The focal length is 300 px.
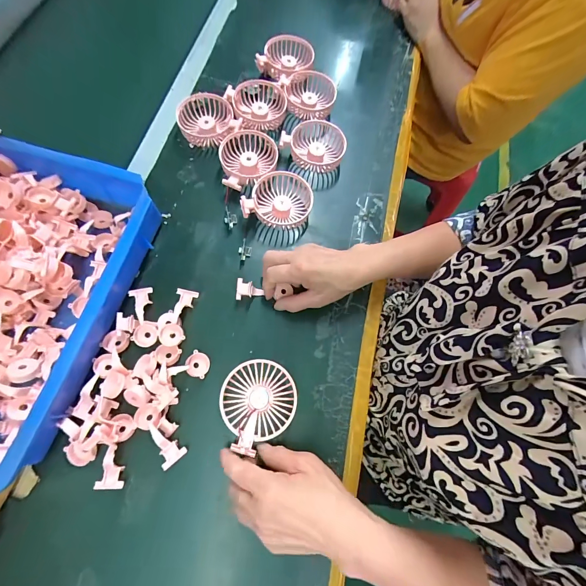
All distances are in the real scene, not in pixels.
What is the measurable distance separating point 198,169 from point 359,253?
0.965 feet

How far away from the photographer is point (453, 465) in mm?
240

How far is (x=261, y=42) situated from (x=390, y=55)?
1.189 feet

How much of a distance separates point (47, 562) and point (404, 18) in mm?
1031

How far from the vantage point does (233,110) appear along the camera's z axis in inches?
19.86

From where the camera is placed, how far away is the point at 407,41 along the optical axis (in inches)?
24.74

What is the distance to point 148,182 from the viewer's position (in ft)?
1.581

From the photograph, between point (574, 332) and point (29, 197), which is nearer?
point (574, 332)

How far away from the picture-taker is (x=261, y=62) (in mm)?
530

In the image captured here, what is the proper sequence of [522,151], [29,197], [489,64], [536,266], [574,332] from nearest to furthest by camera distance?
[574,332] < [536,266] < [29,197] < [489,64] < [522,151]

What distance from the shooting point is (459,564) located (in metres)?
0.277

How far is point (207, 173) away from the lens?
48.8cm

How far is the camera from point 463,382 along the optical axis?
26.0 centimetres

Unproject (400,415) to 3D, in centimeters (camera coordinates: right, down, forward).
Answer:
(11.6, 13.2, 32.8)

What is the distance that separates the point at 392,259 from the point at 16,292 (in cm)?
46.3

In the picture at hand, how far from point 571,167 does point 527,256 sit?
9.0cm

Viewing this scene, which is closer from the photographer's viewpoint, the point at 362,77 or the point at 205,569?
the point at 205,569

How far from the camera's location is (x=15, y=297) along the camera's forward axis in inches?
14.33

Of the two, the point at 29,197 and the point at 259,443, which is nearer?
the point at 259,443

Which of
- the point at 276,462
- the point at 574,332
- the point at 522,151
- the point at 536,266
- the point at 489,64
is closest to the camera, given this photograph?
the point at 574,332

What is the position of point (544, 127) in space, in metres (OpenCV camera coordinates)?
(1.052, -0.691, 1.272)

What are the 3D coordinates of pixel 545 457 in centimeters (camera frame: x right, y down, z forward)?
(15.6, 10.2, 18.9)

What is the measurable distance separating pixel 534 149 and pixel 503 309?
5.102 ft
